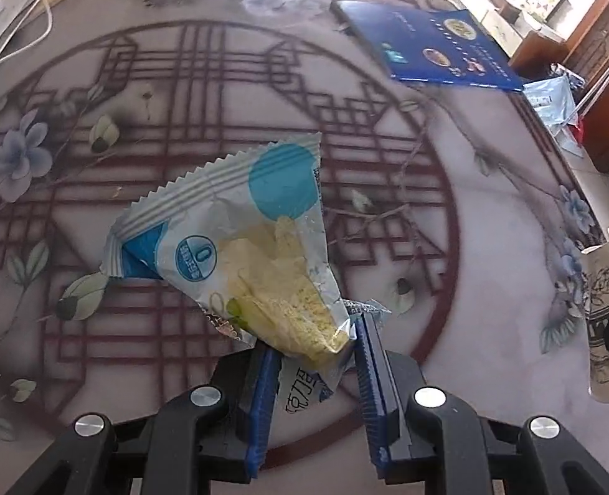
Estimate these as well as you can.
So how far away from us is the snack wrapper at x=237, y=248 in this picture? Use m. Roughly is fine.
The depth is 0.10 m.
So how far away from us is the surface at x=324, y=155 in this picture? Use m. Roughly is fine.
The depth is 0.31 m.
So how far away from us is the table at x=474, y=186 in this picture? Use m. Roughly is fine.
The depth is 0.33 m.
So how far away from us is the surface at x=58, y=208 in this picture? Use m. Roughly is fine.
The depth is 0.23 m.
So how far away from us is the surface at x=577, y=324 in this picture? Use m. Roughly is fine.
The depth is 0.29 m.
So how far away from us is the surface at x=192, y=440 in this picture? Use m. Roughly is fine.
The depth is 0.07 m.
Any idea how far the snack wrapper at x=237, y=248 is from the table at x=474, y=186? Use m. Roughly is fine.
I'd say 0.30 m.
